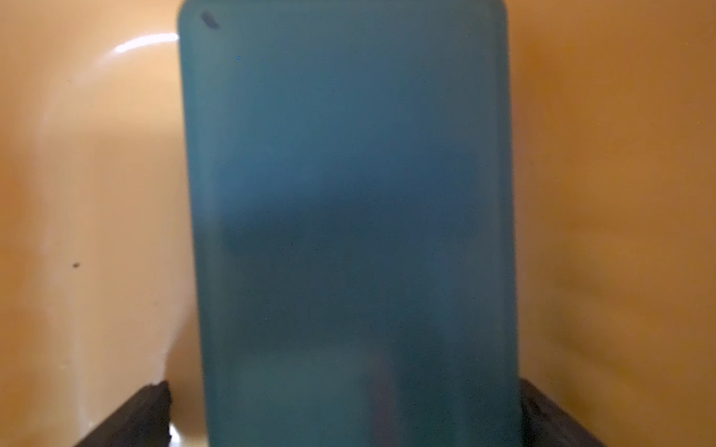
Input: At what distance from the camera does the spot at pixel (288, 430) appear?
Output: around 3.1 in
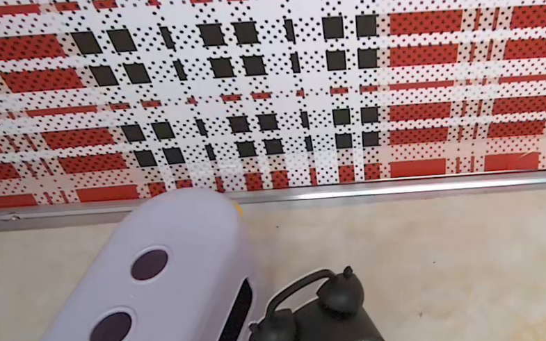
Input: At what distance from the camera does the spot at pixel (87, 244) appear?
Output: around 21.0 in
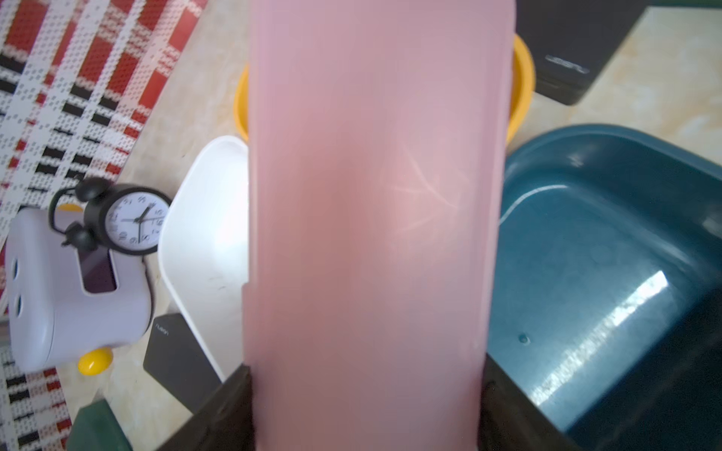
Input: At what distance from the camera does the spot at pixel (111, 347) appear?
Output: around 13.2 in
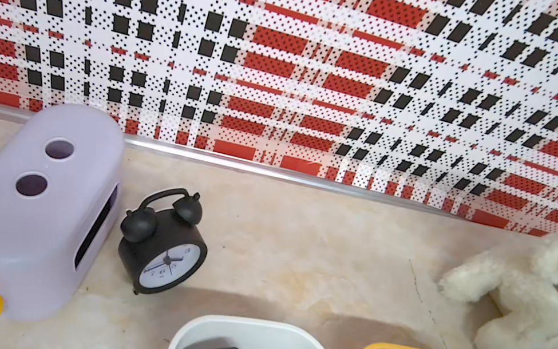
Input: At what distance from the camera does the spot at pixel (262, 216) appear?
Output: around 21.4 in
